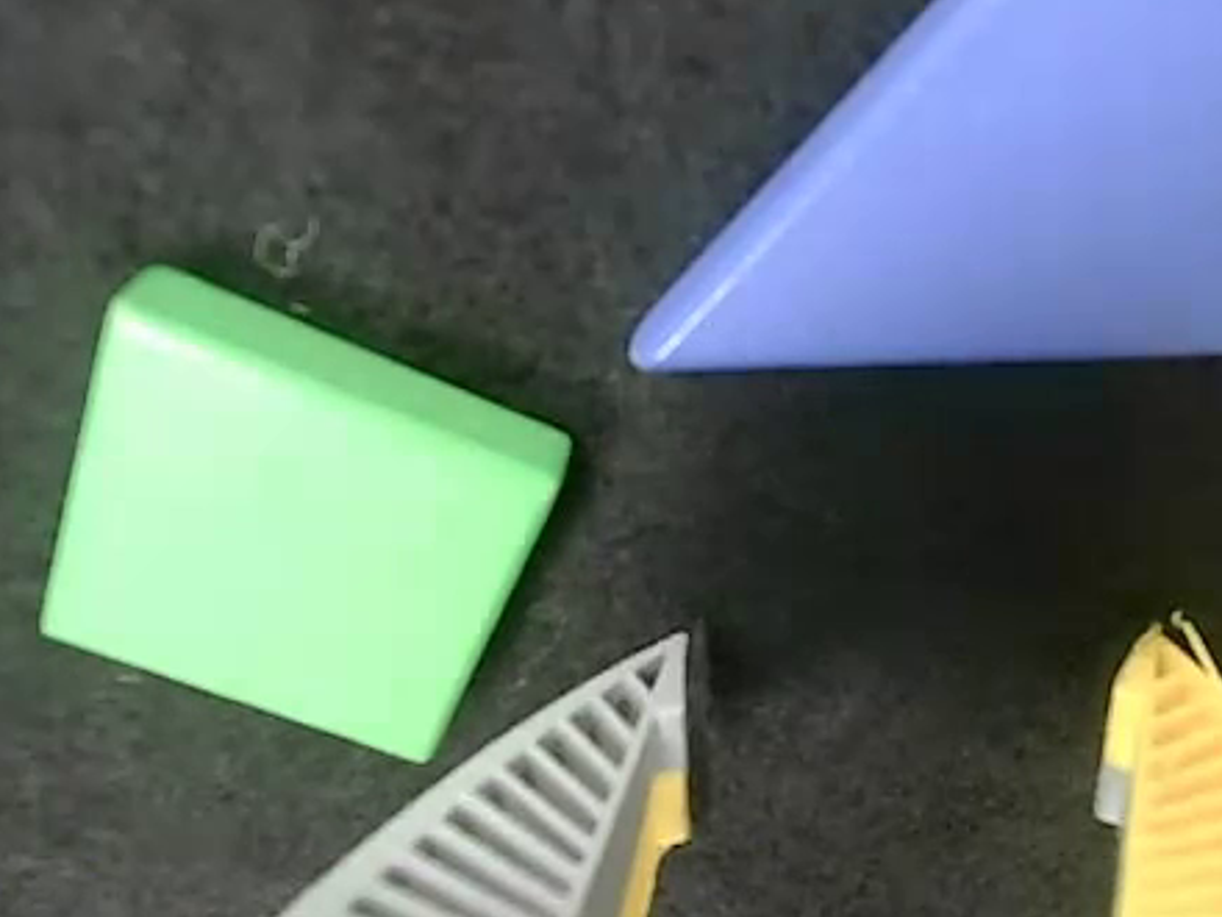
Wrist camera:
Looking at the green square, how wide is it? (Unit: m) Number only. 0.035
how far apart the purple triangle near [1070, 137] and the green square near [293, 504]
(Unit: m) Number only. 0.066
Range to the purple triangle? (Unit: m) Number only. 0.085
